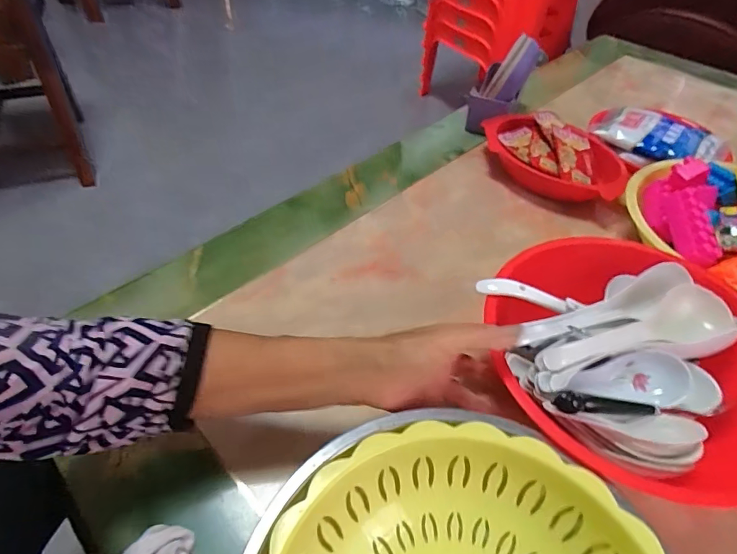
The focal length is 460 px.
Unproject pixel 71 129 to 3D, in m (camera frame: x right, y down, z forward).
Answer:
(-0.920, -0.456, 1.430)

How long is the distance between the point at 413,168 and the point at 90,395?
517mm

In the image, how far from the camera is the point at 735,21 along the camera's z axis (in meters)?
1.32

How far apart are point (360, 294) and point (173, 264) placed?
21.5 centimetres

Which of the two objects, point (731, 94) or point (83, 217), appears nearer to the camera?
point (731, 94)

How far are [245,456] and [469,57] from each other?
1726 mm

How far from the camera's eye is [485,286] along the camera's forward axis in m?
0.41

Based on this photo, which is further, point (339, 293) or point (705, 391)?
point (339, 293)

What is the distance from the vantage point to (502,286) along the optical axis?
16.26 inches

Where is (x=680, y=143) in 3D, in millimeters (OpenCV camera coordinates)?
(436, -187, 647)

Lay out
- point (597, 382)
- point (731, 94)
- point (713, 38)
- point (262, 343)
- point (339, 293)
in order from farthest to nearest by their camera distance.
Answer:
point (713, 38) > point (731, 94) > point (339, 293) > point (597, 382) > point (262, 343)

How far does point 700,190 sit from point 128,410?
1.969 ft

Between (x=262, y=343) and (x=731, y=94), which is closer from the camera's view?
(x=262, y=343)

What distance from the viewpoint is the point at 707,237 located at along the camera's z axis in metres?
0.47

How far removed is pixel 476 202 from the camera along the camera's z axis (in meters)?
0.62

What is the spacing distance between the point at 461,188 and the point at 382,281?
204 mm

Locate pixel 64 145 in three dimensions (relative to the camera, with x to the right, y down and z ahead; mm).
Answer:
(-955, -415, 1455)

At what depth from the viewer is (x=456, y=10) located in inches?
61.44

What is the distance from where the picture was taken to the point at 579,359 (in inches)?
13.99

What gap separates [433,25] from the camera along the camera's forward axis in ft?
5.45

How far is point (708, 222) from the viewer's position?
49.3 centimetres

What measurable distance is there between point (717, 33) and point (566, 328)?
1492mm

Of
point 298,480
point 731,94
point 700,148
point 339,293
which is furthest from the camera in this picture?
point 731,94
